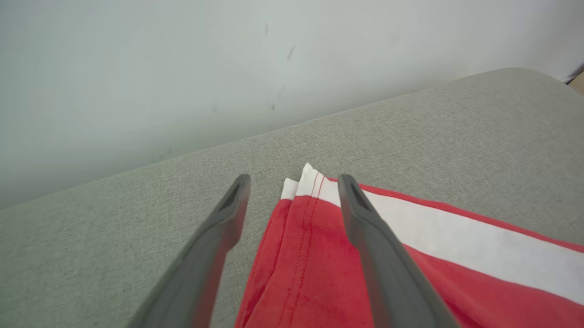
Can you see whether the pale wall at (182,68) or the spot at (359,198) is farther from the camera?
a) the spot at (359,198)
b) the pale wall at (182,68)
b
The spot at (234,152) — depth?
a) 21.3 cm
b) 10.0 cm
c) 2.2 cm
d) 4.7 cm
a
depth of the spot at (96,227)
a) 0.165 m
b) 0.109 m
a
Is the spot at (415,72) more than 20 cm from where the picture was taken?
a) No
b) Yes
b
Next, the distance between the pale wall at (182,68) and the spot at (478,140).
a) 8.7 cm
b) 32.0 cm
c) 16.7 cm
b
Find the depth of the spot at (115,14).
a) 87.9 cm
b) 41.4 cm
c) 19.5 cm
c
